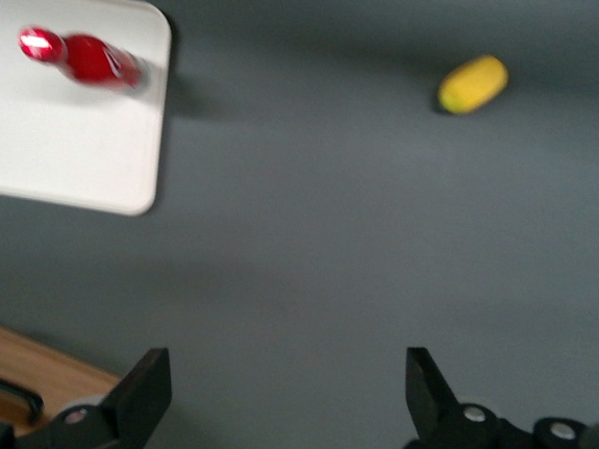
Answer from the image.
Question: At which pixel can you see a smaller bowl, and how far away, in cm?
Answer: smaller bowl not found

